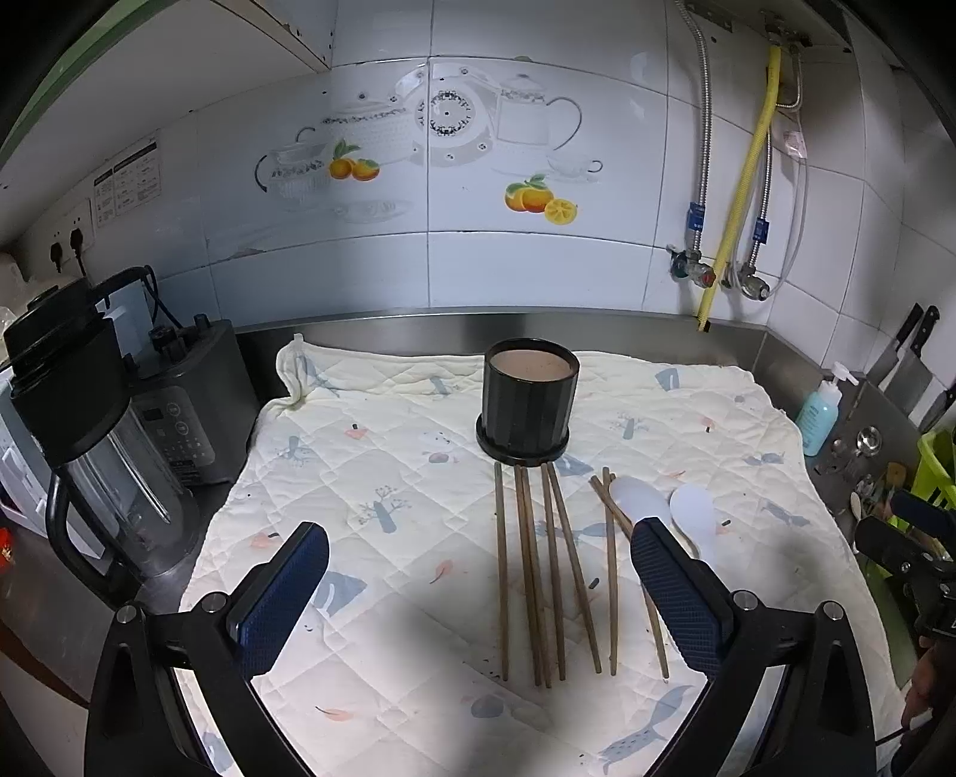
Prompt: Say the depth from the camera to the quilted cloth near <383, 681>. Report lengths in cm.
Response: About 21.8 cm.

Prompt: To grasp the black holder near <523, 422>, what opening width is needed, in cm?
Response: I'd say 9.6 cm.

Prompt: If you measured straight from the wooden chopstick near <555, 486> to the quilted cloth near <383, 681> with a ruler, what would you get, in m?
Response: Estimated: 0.258 m.

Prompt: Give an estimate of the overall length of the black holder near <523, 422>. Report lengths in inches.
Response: 6.0 in.

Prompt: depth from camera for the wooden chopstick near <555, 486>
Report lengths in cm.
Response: Approximately 38.5 cm.

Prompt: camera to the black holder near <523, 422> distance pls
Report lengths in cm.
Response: About 38.1 cm.

